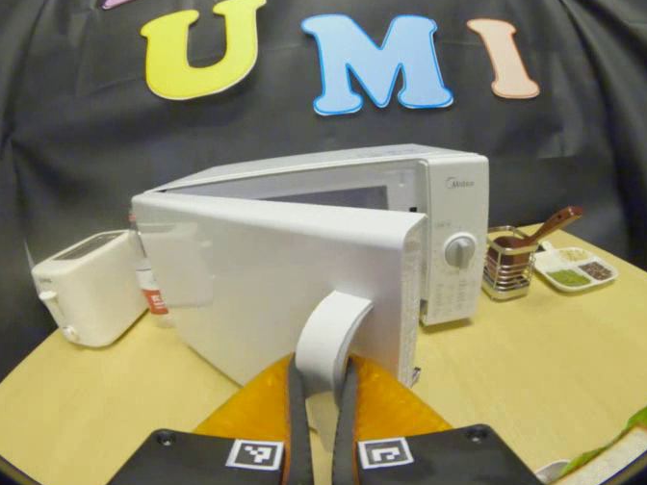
* **nearer to lens (pixel [79, 277] / pixel [517, 114]):** pixel [79, 277]
* **nearer to lens (pixel [530, 257] / pixel [183, 134]):** pixel [530, 257]
* **closest between pixel [193, 61] and pixel [376, 321]:** pixel [376, 321]
